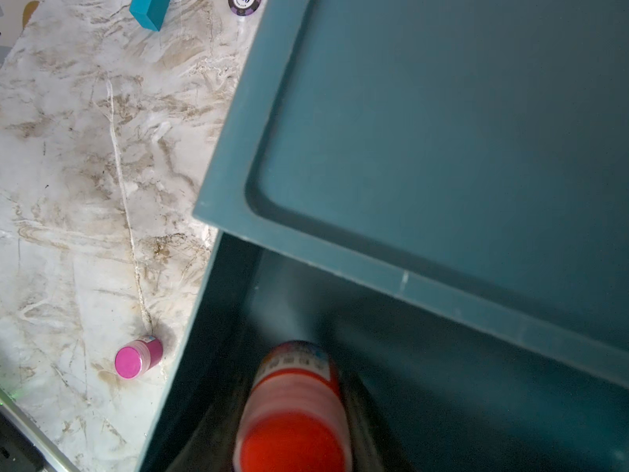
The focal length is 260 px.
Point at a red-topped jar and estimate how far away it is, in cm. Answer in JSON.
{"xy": [291, 441], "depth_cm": 6.5}
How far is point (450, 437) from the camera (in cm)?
11.8
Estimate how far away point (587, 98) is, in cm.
6.2
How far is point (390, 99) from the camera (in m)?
0.07
